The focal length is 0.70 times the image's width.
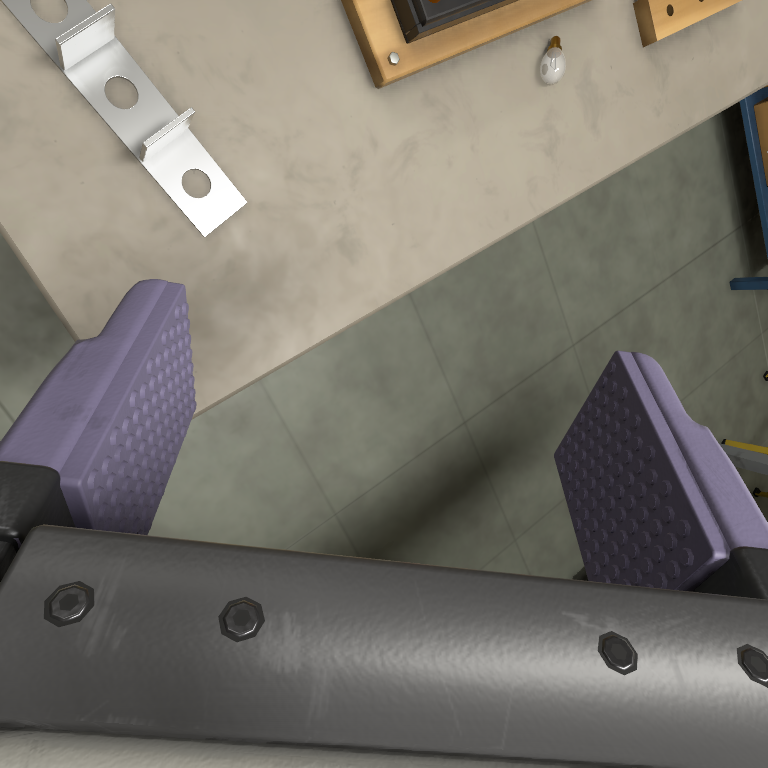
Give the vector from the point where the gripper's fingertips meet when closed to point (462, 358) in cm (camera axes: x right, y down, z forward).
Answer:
(21.6, -7.0, 138.7)

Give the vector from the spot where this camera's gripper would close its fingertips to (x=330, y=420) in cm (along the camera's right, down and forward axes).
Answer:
(-13.6, 9.2, 123.3)

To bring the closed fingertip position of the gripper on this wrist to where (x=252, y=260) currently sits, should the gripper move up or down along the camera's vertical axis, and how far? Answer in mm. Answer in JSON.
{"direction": "up", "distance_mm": 99}

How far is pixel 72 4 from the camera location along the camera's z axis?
36.3 cm

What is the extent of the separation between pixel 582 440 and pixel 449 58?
46.7 centimetres

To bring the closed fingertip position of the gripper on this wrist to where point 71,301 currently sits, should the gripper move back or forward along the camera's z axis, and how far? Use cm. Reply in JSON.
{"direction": "forward", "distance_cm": 25.8}

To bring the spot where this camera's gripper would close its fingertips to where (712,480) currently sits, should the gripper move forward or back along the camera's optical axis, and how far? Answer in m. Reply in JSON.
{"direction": "back", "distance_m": 0.035}

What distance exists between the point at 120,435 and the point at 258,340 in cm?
37.5

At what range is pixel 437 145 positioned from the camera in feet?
1.651

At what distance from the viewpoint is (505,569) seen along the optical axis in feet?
5.586

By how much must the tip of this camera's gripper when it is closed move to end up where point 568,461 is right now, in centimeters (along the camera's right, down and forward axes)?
(4.4, 2.1, 0.7)

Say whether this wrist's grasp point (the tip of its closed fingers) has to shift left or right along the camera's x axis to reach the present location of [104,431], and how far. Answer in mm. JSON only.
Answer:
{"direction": "left", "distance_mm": 45}

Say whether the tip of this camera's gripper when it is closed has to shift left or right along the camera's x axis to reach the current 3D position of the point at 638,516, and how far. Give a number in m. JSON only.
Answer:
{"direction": "right", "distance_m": 0.047}

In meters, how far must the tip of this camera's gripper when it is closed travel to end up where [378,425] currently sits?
1.302

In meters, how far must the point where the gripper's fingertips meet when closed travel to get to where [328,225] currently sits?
0.365

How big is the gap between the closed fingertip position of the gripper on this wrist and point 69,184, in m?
0.360

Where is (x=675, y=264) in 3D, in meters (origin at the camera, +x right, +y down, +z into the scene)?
(0.996, -0.408, 1.862)

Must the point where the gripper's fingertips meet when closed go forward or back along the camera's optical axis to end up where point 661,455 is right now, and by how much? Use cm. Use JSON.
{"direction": "back", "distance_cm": 2.9}

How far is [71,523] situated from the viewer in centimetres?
8.1

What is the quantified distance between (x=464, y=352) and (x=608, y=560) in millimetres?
1421
